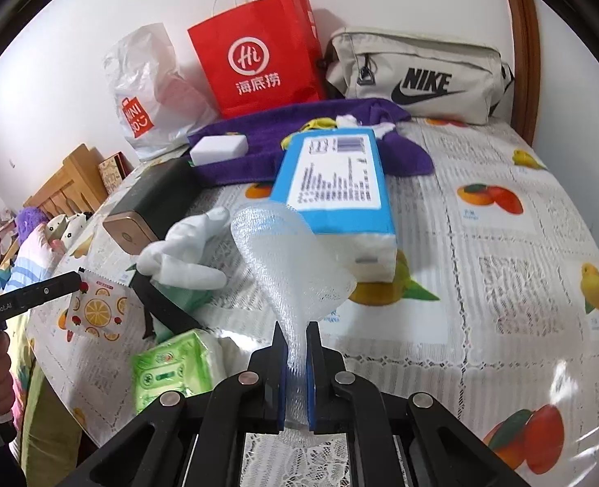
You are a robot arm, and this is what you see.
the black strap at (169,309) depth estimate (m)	0.184
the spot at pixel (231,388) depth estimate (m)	0.068
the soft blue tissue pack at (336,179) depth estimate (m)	0.182
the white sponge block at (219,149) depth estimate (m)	0.343
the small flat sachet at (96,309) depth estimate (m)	0.173
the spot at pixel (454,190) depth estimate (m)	0.234
